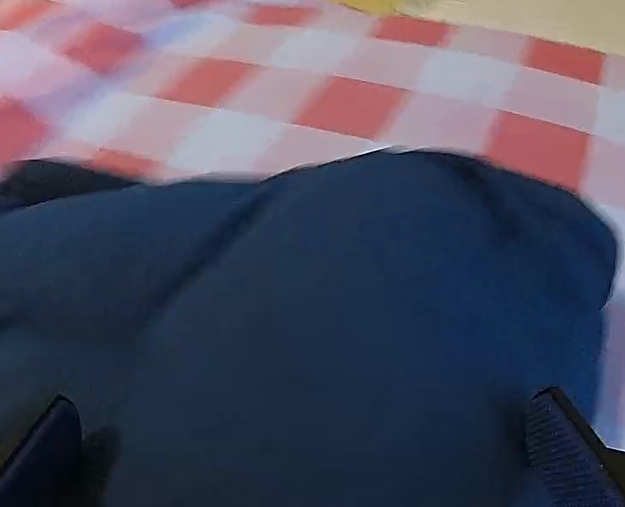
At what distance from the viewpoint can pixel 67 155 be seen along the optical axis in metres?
0.337

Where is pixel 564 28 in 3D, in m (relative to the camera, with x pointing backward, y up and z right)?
(-0.627, 0.307, 0.346)

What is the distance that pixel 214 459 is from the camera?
95mm

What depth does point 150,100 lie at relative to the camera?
36.3cm

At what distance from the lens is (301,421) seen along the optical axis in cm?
9.8

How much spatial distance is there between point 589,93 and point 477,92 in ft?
0.248

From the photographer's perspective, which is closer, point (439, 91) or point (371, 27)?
point (439, 91)

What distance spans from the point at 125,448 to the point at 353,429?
1.81 inches

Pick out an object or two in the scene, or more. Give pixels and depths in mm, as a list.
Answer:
- jacket (302, 371): 104 mm

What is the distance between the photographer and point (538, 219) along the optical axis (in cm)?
14.3

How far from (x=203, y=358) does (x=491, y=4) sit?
2.494 feet

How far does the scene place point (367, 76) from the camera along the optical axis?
1.113ft

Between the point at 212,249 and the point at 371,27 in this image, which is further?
the point at 371,27

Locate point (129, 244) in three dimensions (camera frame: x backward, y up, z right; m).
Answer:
(-0.134, 0.002, -0.048)

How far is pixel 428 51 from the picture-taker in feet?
1.150

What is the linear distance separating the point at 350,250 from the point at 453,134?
19.6 cm

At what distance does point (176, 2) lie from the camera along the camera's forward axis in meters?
0.433

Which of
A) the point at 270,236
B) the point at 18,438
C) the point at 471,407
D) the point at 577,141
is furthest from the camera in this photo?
the point at 577,141
